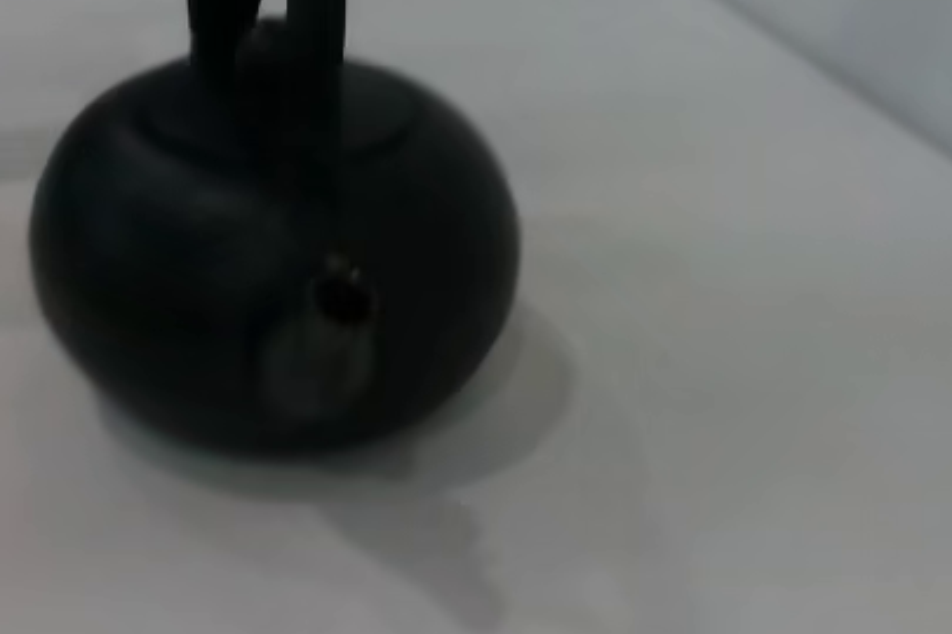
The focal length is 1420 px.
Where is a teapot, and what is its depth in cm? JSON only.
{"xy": [278, 233], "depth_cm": 33.8}
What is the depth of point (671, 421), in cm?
41.2
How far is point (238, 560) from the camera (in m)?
0.351
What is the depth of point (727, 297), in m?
0.476
